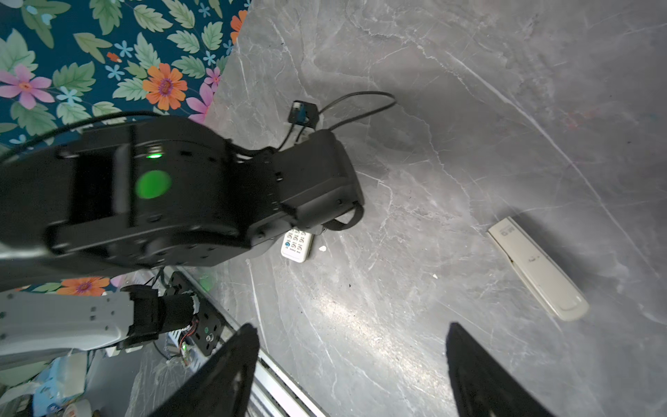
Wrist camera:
What distance along the pointing axis separates the jaws from the remote control?
A. 0.031 m B. 0.063 m C. 0.260 m D. 0.128 m
Answer: C
State the lateral offset of the remote control with respect to the gripper tips.
A. left: 0.083 m B. right: 0.083 m
Answer: A
